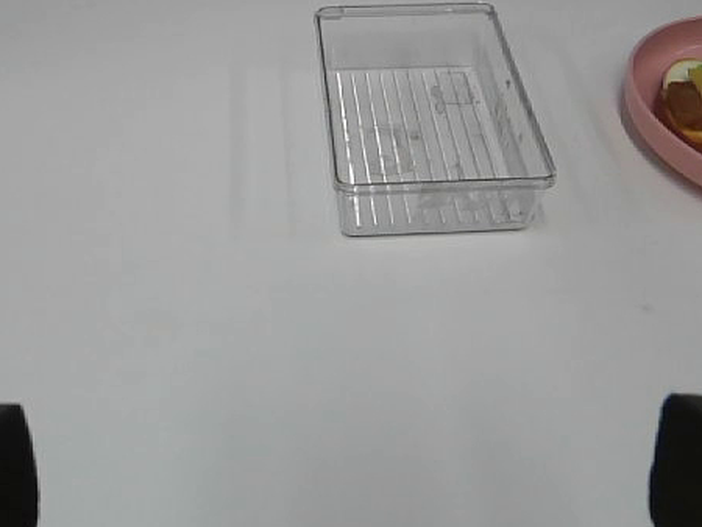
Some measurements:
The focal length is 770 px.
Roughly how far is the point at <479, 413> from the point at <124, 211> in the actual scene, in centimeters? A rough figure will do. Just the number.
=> 25
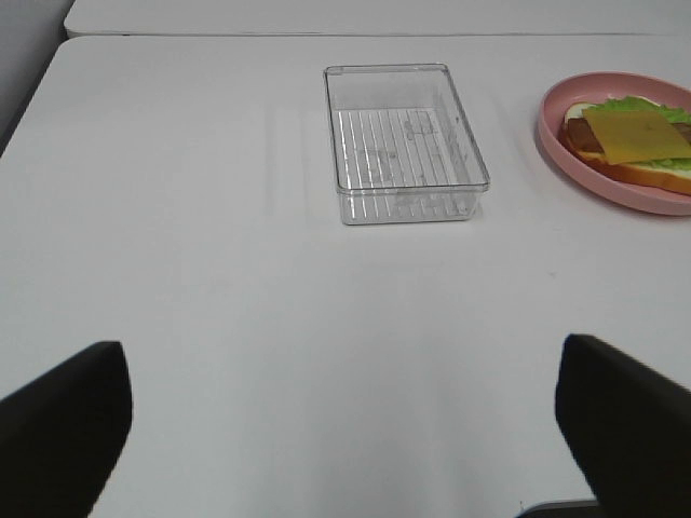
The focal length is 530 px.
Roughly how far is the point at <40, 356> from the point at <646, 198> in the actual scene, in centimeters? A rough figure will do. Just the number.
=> 51
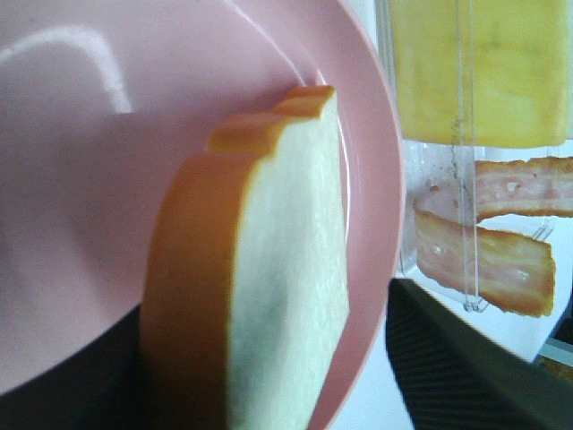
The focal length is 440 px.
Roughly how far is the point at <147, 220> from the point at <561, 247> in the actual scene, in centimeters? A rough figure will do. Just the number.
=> 56
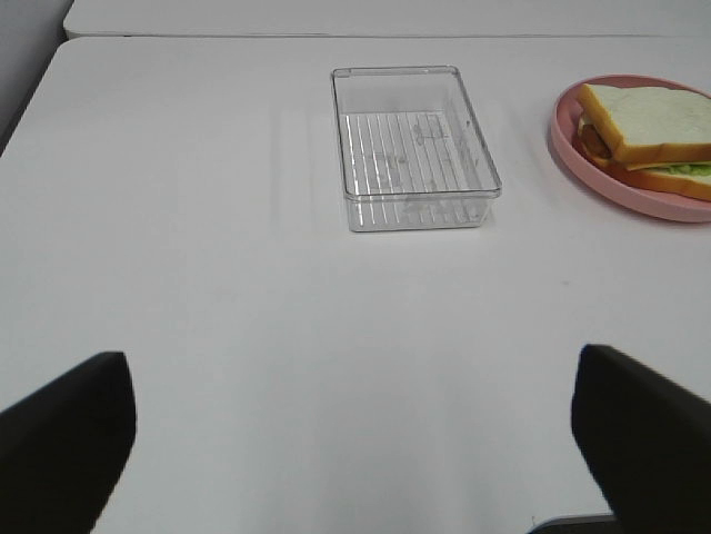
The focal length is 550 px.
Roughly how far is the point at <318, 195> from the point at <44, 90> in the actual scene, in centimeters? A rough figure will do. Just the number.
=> 34
